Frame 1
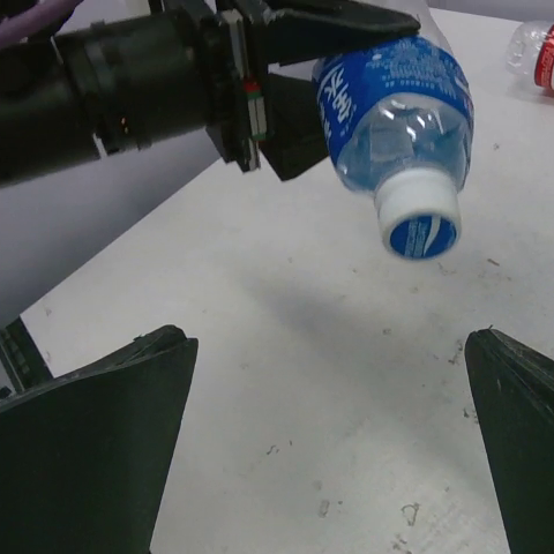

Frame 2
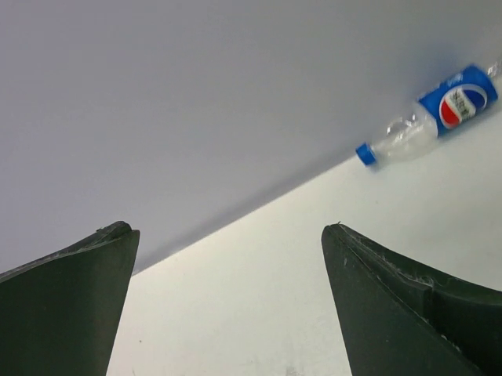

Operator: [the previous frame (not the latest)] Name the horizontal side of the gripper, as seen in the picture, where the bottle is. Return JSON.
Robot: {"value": "right"}
